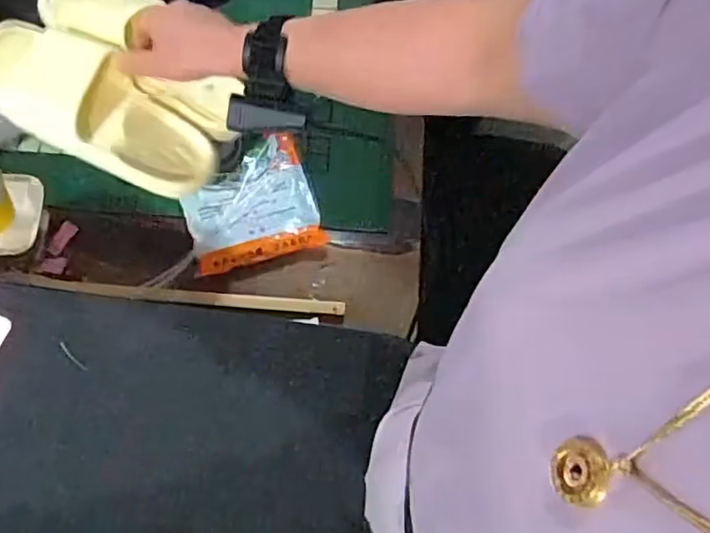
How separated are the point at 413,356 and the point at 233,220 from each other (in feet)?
0.986

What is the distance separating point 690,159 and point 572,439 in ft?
0.374

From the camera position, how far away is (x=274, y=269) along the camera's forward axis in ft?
2.486

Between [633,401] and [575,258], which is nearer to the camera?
[633,401]

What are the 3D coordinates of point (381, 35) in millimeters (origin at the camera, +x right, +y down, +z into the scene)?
(17, -180, 476)

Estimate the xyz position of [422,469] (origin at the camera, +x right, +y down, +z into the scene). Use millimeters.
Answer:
(37, 125, 397)

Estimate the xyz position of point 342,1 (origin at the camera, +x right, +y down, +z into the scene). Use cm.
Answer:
(-2.9, -44.1, 100.2)

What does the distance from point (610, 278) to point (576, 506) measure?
8.7cm

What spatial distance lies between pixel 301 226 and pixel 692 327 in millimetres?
582

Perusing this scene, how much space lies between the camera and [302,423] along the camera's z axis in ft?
1.974

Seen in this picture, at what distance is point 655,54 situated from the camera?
0.908 ft

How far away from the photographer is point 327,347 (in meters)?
0.623

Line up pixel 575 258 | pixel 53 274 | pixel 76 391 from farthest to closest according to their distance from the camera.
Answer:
pixel 53 274 → pixel 76 391 → pixel 575 258

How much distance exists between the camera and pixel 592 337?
260mm

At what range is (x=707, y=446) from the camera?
0.703 feet

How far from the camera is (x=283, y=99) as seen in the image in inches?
20.60

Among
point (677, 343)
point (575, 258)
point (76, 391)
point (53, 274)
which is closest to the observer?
point (677, 343)

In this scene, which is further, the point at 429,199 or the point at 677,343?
the point at 429,199

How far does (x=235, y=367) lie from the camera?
1.985 feet

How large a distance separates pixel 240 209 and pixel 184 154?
187 mm

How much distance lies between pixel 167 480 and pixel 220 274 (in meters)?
0.261

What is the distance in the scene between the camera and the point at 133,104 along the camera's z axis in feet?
1.937

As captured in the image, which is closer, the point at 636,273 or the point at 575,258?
the point at 636,273
